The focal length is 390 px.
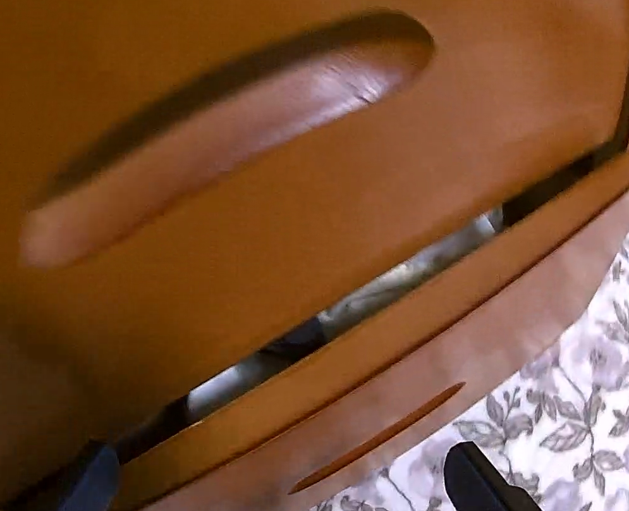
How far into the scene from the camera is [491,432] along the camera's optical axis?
1.036ft

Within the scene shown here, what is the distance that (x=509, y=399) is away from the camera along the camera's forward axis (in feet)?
1.08

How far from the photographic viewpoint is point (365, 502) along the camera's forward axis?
305mm

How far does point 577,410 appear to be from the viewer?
304 millimetres

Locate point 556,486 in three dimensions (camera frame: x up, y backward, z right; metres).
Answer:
(-0.199, -0.265, 0.238)

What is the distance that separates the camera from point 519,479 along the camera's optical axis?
0.28 metres

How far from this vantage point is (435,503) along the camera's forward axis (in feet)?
0.96

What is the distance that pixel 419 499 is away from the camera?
0.975 ft

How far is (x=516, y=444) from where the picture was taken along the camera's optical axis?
301 mm

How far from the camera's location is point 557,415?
0.31 metres
